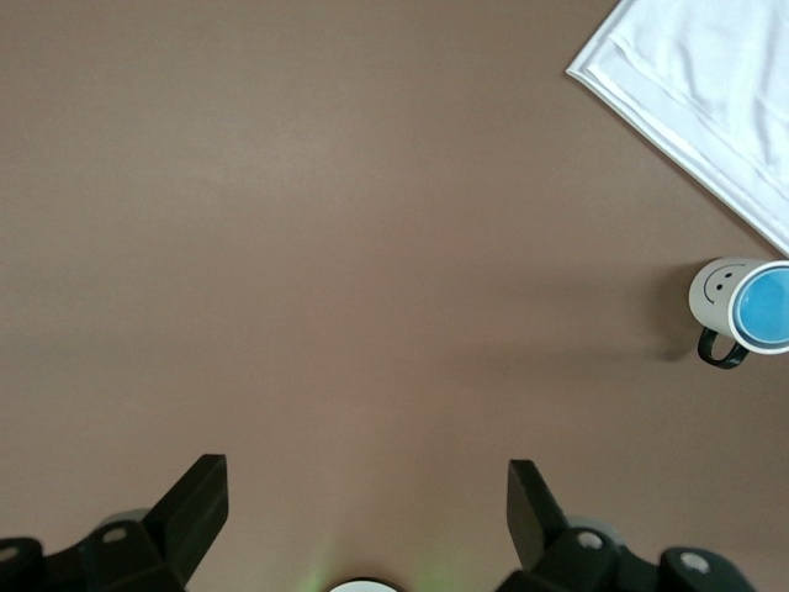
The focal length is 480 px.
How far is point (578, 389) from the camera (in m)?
0.588
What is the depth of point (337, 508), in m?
0.628
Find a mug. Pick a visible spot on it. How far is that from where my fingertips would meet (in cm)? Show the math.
Where the fingertips would meet: pixel (368, 482), depth ≈ 16.4 cm
Mug: pixel (737, 299), depth ≈ 47.4 cm
Forward = object depth − fingertip depth = 47.4 − 16.4 = 31.0 cm
Right of the fingertips ≈ 35.0 cm
Down from the fingertips ≈ -6.5 cm
Straight-line distance = √(forward² + right² + down²) = √(31.0² + 35.0² + (-6.5)²) = 47.2 cm
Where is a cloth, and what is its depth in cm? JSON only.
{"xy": [694, 70], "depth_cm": 51.3}
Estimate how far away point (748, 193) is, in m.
0.531
